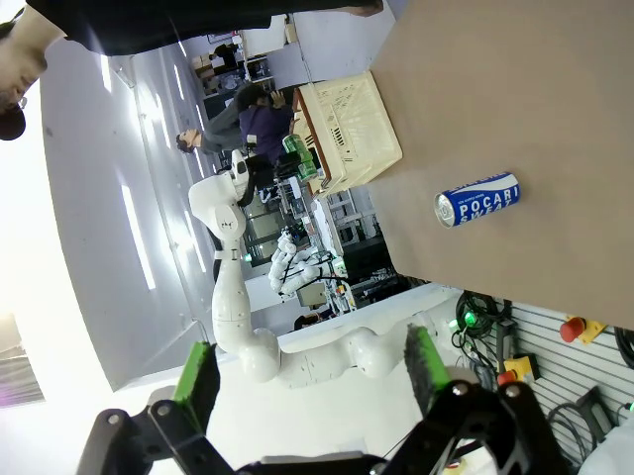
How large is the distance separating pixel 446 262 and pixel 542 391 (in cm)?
43.6

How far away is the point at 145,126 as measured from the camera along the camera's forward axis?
398.9 centimetres

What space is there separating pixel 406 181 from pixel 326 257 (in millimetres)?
2532

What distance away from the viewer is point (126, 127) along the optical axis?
3.38 metres

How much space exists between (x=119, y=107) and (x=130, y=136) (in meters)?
0.36

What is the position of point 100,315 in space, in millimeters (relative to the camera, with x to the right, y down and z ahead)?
(-1492, 482, 2106)

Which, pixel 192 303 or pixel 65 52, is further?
pixel 192 303

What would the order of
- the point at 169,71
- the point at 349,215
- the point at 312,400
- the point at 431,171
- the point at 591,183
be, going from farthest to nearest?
the point at 169,71
the point at 349,215
the point at 312,400
the point at 431,171
the point at 591,183

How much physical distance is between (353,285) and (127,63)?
401.6 centimetres

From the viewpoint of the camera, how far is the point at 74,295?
186.1 cm

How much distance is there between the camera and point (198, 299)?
14.449 feet

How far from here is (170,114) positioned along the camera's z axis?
5.15 metres

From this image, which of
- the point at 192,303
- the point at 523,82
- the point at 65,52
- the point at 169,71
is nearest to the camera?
the point at 523,82

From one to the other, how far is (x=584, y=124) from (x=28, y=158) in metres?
2.68

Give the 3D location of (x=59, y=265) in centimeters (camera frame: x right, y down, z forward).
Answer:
(-162.8, 12.9, 183.9)

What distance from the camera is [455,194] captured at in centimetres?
47.2

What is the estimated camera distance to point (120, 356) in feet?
7.15

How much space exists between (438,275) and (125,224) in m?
2.90

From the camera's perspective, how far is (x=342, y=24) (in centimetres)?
320.5

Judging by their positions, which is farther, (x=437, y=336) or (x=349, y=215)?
(x=349, y=215)

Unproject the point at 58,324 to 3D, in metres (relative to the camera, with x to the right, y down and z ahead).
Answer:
(-1.674, 0.511, 1.840)

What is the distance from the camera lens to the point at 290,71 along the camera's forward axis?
6186 mm

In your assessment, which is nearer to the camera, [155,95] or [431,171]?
[431,171]
